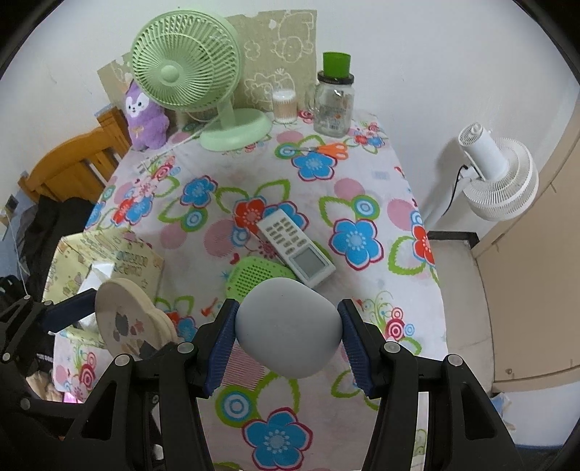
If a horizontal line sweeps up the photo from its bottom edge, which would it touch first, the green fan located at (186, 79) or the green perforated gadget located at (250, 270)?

the green perforated gadget

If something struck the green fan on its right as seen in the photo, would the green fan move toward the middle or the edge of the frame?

the edge

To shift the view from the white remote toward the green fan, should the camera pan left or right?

left

